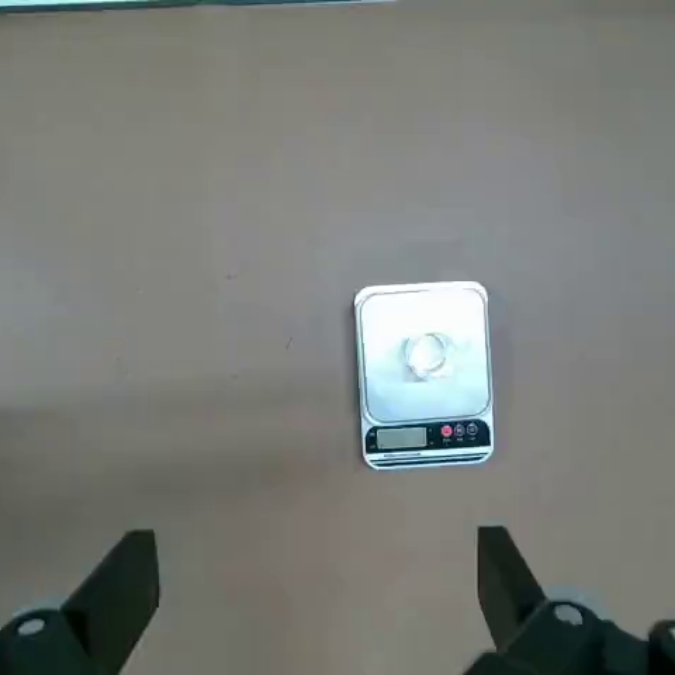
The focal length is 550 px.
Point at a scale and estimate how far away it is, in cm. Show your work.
Location: (423, 345)
Endpoints: (420, 285), (429, 465)
Apparent size = √((429 - 420)² + (465 - 285)²) = 180 px
True size ≈ 20.1 cm
Distance = focal length × true size / apparent size = 550 × 20.1 / 180 = 61.4 cm
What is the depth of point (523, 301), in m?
0.623
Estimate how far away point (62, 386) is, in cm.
61.0
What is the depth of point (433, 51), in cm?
60.8
